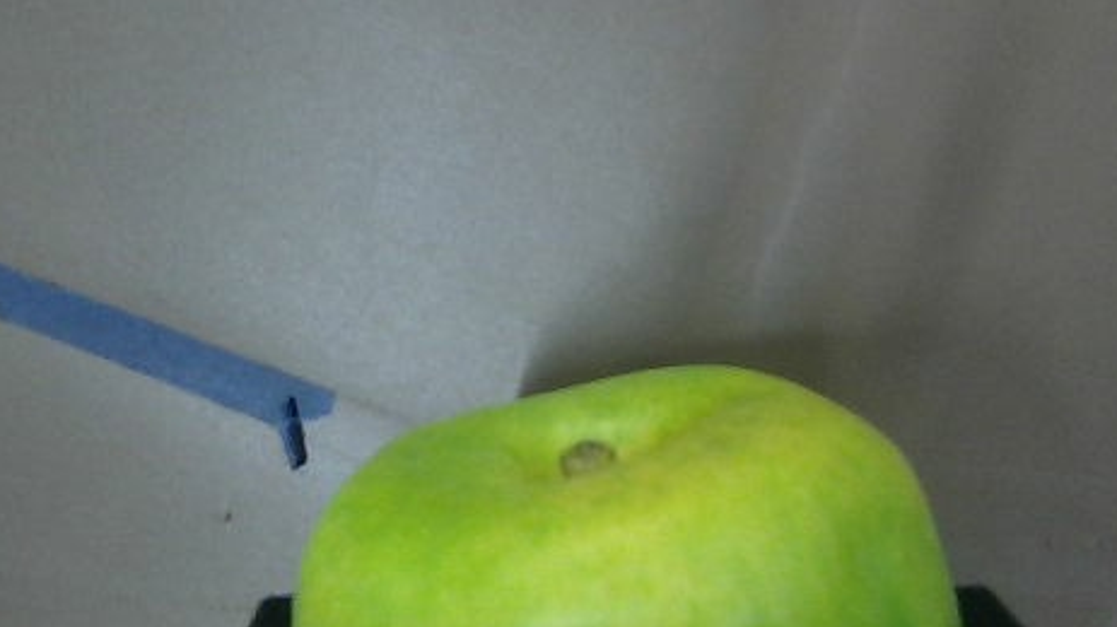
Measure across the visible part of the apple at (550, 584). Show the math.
True span ≈ 7.1 cm
Edges: (297, 584), (951, 584)
Span in pixels = 951 - 297 = 654 px
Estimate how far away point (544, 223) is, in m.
0.169
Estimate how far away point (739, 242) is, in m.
0.161
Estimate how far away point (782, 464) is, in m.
0.119
